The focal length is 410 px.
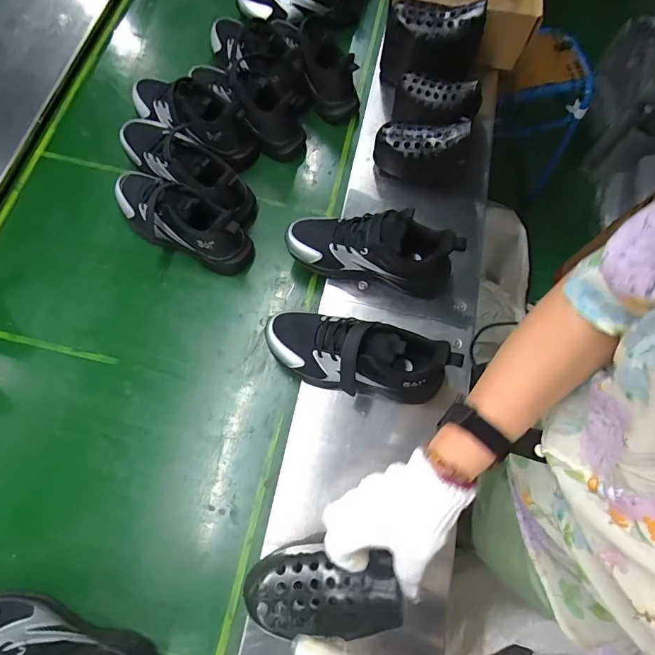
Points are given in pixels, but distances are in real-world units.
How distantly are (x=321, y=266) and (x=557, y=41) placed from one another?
0.992 metres

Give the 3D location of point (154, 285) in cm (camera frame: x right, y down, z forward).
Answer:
(-27.9, -6.8, 65.0)

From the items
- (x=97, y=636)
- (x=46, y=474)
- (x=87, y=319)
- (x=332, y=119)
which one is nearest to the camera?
(x=97, y=636)

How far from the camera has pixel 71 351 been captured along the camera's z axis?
0.603m

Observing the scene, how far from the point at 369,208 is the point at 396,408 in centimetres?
33.7

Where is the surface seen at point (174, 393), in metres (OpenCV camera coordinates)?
(-0.224, 0.096, 0.588)

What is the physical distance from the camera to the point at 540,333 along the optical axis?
34.9 centimetres

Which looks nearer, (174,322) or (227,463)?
(227,463)

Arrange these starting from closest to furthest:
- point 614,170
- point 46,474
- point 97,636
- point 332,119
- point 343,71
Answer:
point 97,636, point 46,474, point 343,71, point 332,119, point 614,170

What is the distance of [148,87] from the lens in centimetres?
70.6

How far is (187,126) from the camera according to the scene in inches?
26.84

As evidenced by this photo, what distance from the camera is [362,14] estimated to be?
848mm

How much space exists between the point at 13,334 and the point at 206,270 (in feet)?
0.987

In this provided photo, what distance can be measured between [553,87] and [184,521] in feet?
4.268

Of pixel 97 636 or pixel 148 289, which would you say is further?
pixel 148 289

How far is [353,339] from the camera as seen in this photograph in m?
0.498

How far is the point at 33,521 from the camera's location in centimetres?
52.0

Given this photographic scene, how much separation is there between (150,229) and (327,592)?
55.7 centimetres

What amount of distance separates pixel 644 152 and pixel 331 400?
1.479m

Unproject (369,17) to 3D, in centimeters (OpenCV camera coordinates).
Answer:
(8.9, -65.7, 86.5)

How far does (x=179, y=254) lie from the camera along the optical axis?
0.665 meters

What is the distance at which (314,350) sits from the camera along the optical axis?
0.529 metres

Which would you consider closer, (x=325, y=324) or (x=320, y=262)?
(x=325, y=324)
